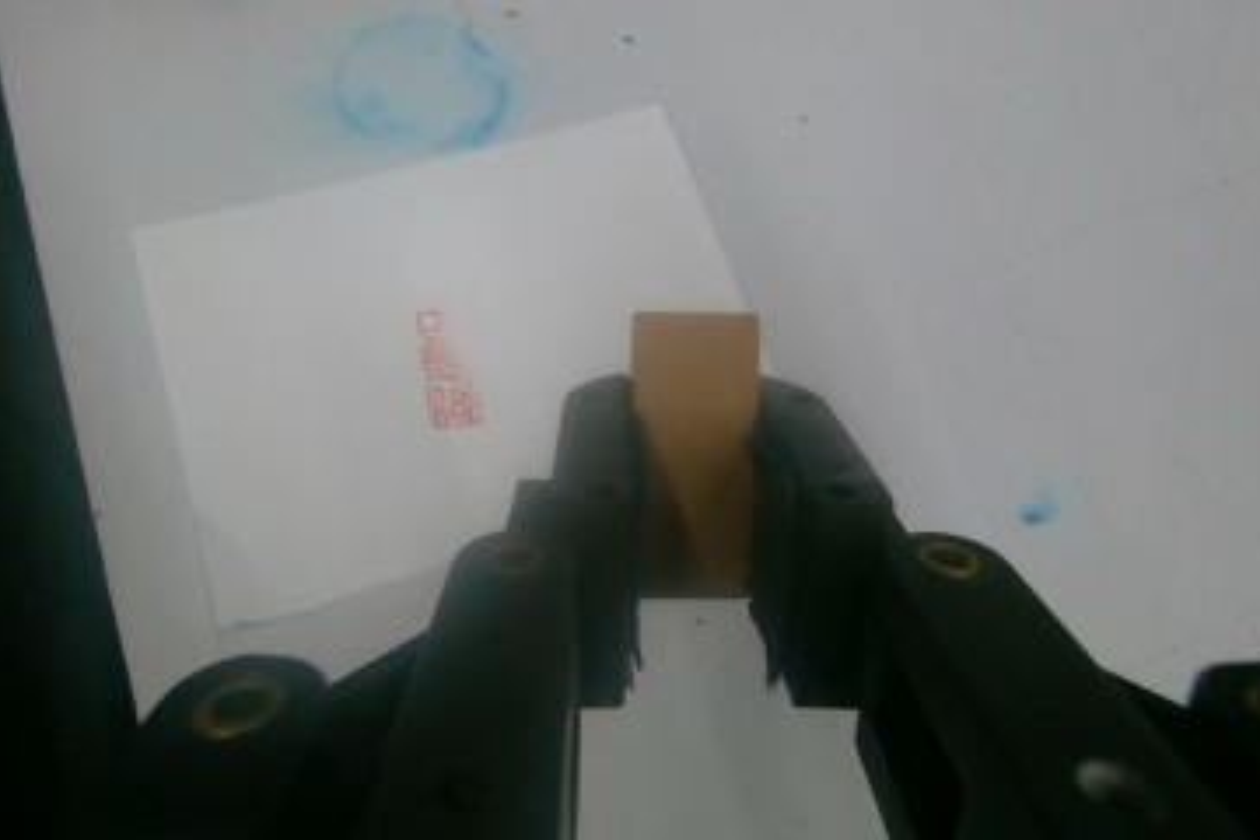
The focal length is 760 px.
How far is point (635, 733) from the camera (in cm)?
18.0
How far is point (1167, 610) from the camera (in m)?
0.206
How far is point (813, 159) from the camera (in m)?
0.227
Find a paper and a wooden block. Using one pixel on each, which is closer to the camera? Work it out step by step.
Paper: at (386, 309), depth ≈ 19.8 cm
Wooden block: at (694, 348), depth ≈ 9.2 cm
Compare the depths: 9.2 < 19.8
Closer to the camera: wooden block
